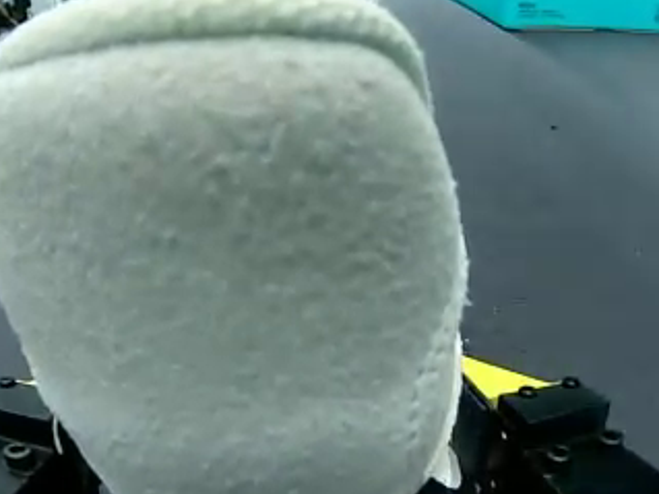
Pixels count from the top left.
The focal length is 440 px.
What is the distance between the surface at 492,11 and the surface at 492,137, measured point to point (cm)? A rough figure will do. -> 22
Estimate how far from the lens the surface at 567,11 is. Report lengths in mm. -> 330
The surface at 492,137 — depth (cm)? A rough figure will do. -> 22
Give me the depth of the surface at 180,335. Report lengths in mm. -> 47
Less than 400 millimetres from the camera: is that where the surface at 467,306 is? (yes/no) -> Yes.
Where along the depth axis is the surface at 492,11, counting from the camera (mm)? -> 350
